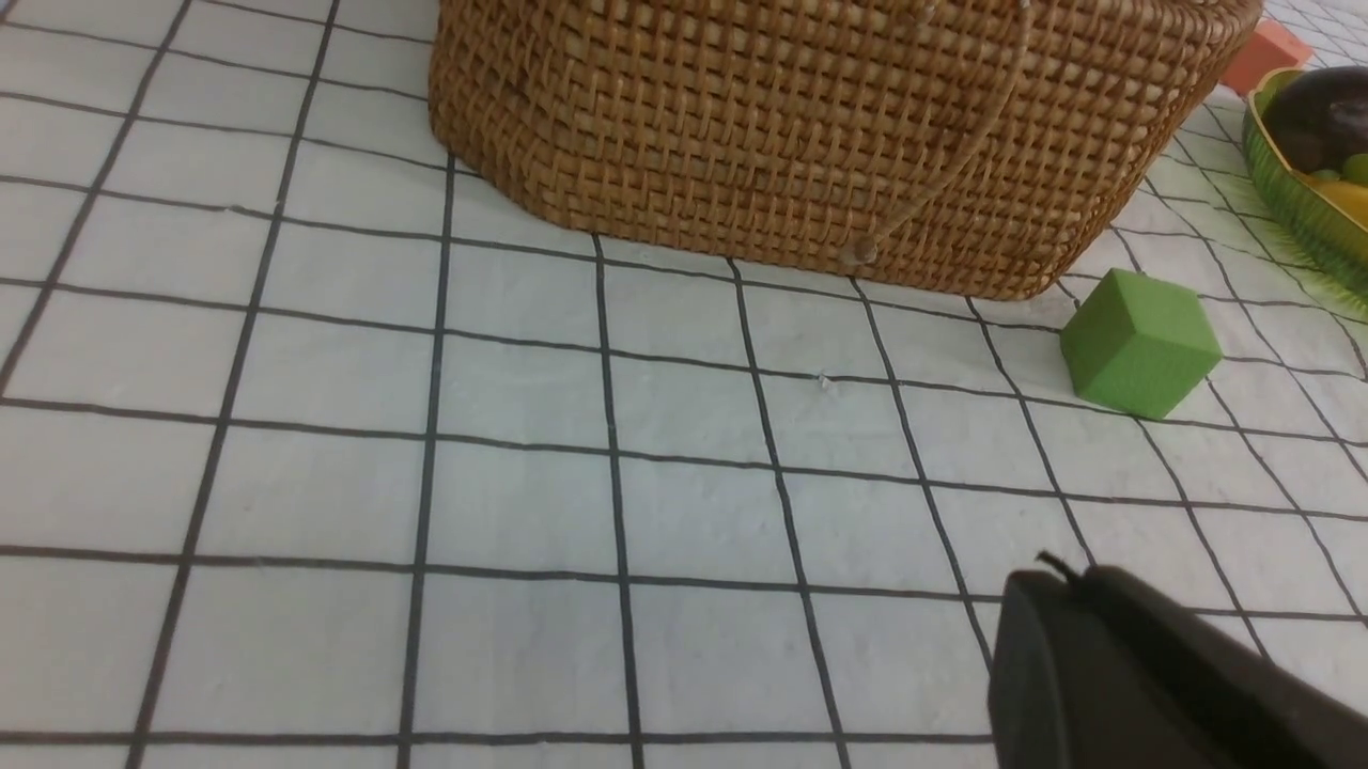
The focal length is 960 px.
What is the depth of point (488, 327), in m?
0.276
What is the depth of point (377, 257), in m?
0.282
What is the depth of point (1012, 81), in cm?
28.3
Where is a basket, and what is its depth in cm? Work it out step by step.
Pixel: (803, 127)
Edges: (448, 150), (1161, 150)
Apparent size = 1161 - 448 = 713 px
Physical size ≈ 23.9 cm
Distance from the camera = focal length × physical size / apparent size = 960 × 23.9 / 713 = 32.2 cm
